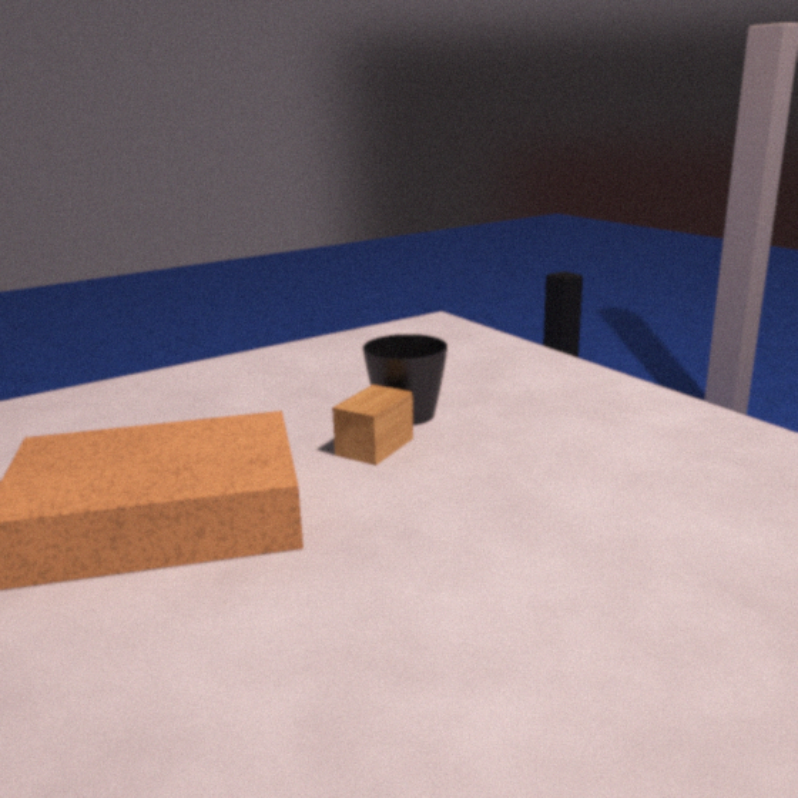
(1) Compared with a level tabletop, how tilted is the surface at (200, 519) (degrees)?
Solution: about 90 degrees
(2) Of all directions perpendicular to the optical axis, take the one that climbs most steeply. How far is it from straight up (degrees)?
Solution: about 21 degrees
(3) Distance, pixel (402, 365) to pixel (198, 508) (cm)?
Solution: about 18.6 cm
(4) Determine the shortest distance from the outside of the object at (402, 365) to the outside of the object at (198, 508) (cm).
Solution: about 7.9 cm
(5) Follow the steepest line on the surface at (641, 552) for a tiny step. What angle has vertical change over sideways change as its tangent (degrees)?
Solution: about 0 degrees
